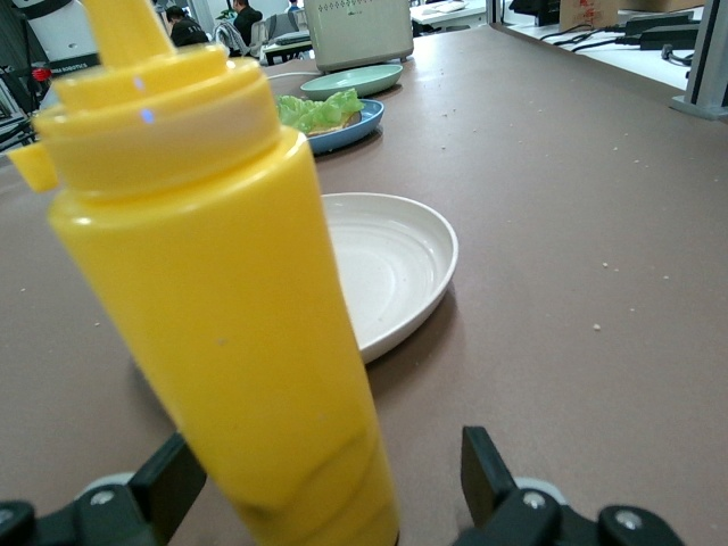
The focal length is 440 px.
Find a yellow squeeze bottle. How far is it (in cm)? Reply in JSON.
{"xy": [185, 213], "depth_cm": 6.3}
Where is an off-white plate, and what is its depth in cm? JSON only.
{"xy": [395, 245], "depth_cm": 29.9}
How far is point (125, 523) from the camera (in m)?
0.094
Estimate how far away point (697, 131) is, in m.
0.403
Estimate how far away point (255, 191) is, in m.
0.067
